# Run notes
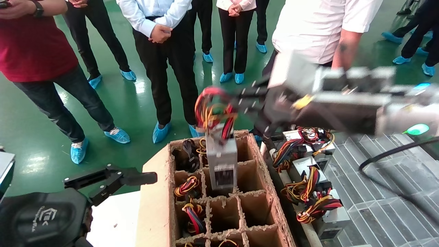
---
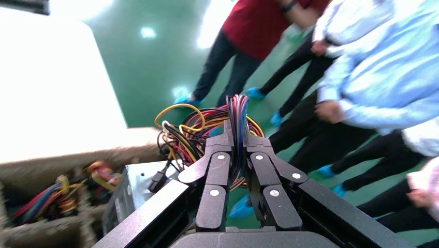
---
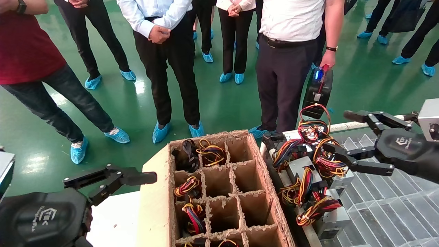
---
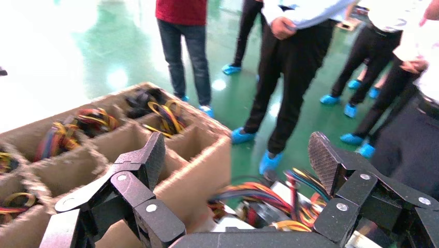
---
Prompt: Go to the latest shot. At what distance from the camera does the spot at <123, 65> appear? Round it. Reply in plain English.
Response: Seen from the camera, the spot at <123, 65> lies at a depth of 2.5 meters.

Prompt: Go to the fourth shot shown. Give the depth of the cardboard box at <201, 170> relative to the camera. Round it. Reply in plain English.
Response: By my estimate, the cardboard box at <201, 170> is 0.4 meters from the camera.

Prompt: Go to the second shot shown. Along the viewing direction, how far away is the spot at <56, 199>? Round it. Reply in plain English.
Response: The spot at <56, 199> appears at a camera distance of 0.3 meters.

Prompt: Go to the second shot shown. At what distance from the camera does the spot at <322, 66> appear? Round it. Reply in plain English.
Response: Measured from the camera, the spot at <322, 66> is 1.9 meters away.

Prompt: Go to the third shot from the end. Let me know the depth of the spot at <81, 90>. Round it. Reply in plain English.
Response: The depth of the spot at <81, 90> is 0.7 meters.

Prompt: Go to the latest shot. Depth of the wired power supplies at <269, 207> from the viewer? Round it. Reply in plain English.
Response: The depth of the wired power supplies at <269, 207> is 0.3 meters.

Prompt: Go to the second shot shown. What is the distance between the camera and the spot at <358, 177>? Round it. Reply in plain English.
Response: The spot at <358, 177> is at a depth of 2.1 meters.

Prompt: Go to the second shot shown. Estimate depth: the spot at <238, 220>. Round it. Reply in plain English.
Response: The camera is separated from the spot at <238, 220> by 1.6 meters.

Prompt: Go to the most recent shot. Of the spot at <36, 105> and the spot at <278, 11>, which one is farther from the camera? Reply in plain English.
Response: Between the spot at <278, 11> and the spot at <36, 105>, the greater distance from the camera belongs to the spot at <36, 105>.

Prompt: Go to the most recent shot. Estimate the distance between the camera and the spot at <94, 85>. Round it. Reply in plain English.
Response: The camera sees the spot at <94, 85> at a depth of 2.2 meters.

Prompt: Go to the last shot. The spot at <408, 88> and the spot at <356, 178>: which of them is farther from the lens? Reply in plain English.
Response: Between the spot at <408, 88> and the spot at <356, 178>, the one lying at greater depth is the spot at <408, 88>.

